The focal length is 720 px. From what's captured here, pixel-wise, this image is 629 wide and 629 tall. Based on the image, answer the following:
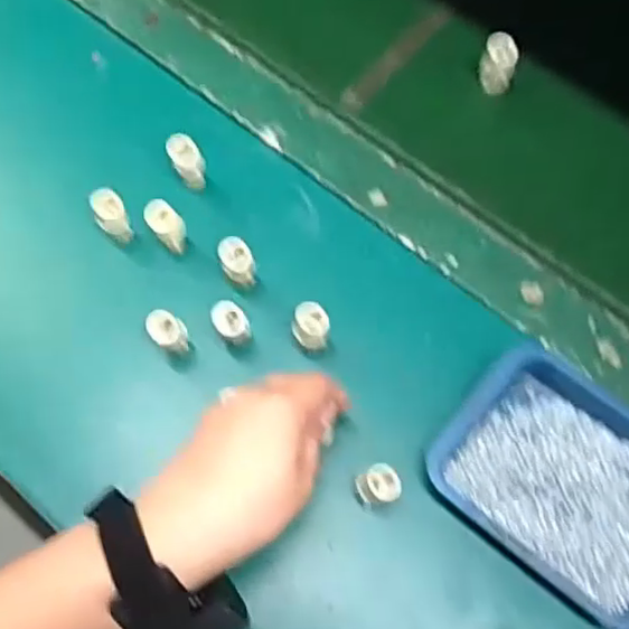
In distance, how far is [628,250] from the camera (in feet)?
1.903

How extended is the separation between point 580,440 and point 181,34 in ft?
1.419

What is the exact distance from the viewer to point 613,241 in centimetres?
58.3

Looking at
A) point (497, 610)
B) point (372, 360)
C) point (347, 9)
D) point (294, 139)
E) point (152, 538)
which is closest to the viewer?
point (152, 538)

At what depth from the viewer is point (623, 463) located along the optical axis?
0.471 m

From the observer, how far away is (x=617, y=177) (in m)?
0.571

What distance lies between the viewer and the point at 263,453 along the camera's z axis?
0.367 m

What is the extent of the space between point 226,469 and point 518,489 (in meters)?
0.203

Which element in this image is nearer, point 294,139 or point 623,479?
point 623,479

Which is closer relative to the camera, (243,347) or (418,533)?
(418,533)

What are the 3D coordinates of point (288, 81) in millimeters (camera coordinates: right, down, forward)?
(-23, -181, 587)

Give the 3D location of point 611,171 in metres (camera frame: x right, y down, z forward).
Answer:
(0.218, -0.103, 0.571)

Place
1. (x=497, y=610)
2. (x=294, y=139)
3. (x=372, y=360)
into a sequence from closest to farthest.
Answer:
1. (x=497, y=610)
2. (x=372, y=360)
3. (x=294, y=139)

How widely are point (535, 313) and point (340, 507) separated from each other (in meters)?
0.189

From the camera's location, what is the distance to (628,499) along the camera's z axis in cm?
46.1

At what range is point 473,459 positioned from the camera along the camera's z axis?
466 millimetres

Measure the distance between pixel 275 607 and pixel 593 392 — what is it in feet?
0.806

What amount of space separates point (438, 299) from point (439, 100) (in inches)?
7.55

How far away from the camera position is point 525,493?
461 millimetres

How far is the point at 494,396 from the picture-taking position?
479 mm

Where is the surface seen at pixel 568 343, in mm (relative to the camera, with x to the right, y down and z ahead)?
(169, 22, 506)

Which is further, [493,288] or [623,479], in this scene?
[493,288]

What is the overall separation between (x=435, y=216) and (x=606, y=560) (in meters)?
0.256
